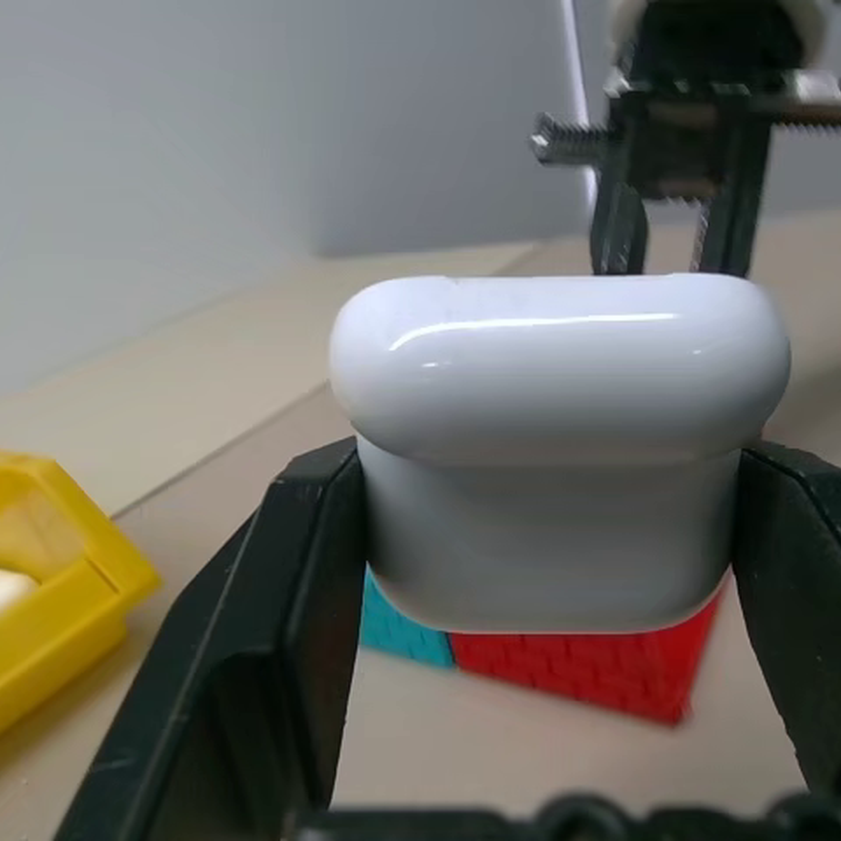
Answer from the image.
[request] To get the glossy white case at (552, 424) to the horizontal middle of the wrist-camera image, which way does it need to be moved sideways?
[reply] Left.
[request] Seen from the wrist camera, is moving the yellow bin at (11, 508) toward the glossy white case at (552, 424) a move to the right or to the left?
[reply] Right.
[request] Is the glossy white case at (552, 424) wider than 20 millimeters in width? Return a boolean.
[reply] True
[request] With respect to the camera, is the glossy white case at (552, 424) moved farther or closer when it's brought to the yellow bin at (11, 508)?
[reply] Farther.
